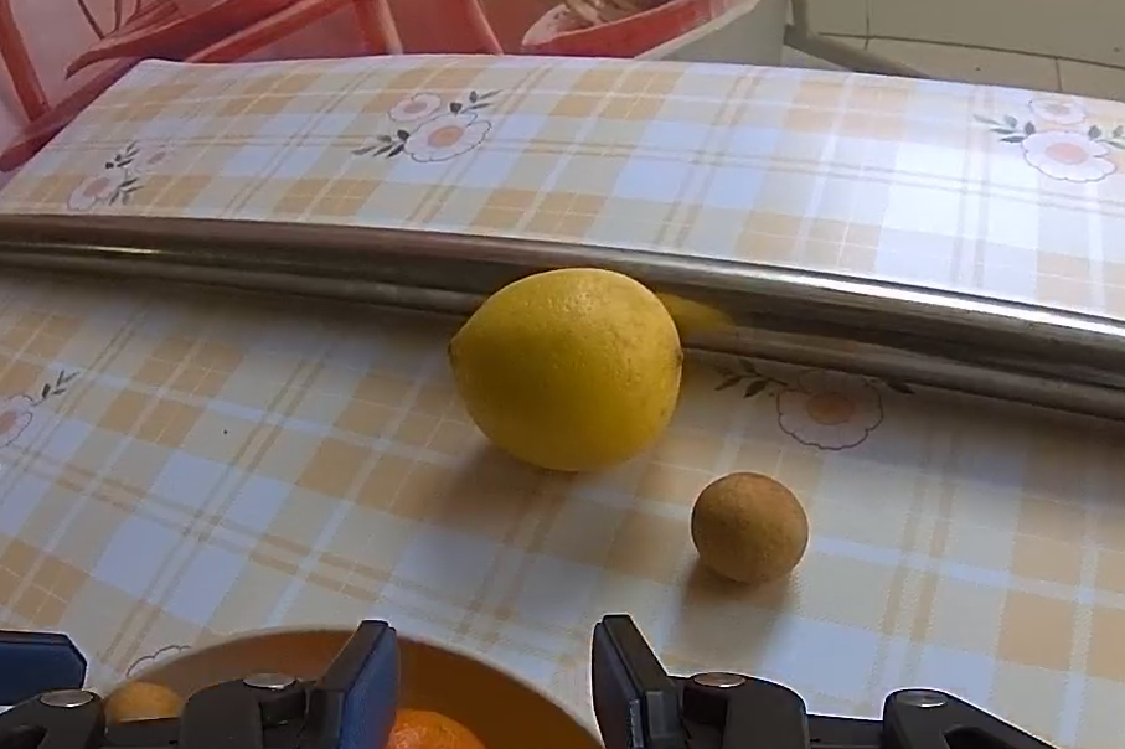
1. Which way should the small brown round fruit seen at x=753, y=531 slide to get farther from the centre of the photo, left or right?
Right.
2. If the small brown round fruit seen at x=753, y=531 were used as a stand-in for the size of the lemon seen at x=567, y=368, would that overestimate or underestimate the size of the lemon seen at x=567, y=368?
Underestimate.
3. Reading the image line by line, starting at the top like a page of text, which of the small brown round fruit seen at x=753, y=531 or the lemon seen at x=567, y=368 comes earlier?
The lemon.
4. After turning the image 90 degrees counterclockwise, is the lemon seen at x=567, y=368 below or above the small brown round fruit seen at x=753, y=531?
Below.
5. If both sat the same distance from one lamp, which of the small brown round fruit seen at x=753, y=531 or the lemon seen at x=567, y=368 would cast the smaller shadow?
The small brown round fruit.
